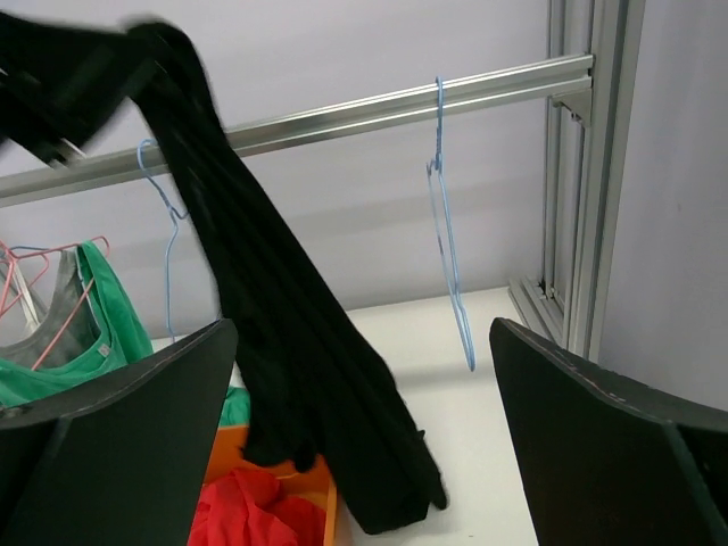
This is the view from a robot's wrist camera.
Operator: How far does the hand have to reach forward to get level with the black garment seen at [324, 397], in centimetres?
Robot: 10.3
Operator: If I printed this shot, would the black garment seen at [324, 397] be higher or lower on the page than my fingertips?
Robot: lower
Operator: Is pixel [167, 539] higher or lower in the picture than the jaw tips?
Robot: lower
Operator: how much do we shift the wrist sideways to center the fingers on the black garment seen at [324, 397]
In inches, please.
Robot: left by 1.5
